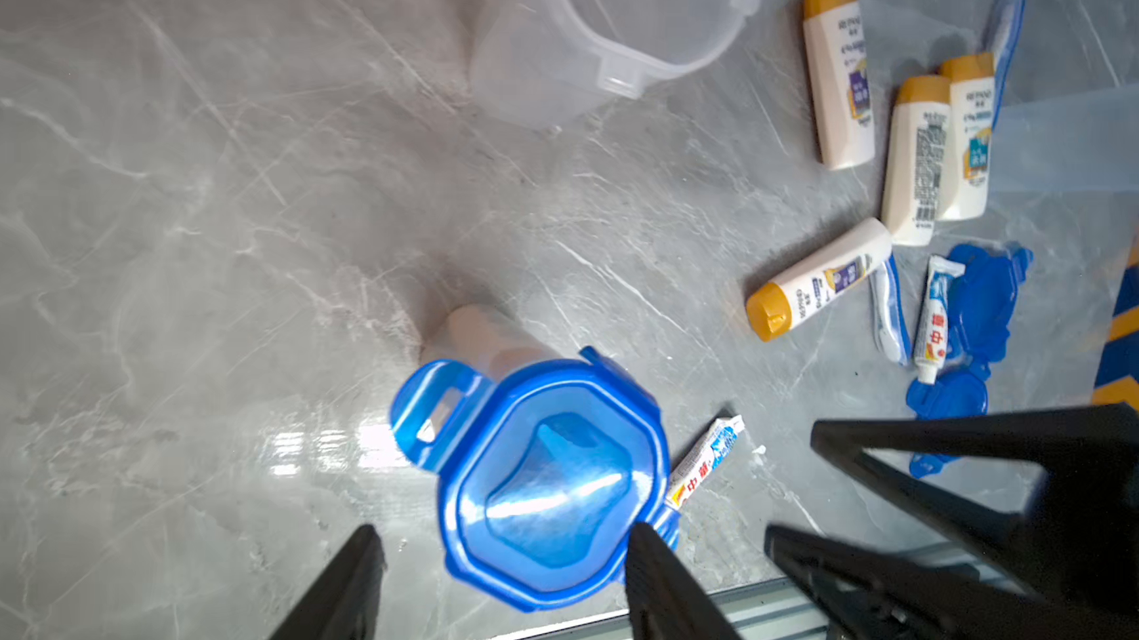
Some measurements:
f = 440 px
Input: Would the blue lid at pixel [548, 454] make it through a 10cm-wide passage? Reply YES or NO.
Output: YES
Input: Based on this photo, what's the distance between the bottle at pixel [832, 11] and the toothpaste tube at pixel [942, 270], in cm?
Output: 24.6
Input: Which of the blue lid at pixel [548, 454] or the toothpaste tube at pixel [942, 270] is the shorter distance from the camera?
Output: blue lid
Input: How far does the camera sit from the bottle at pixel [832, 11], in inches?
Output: 11.7
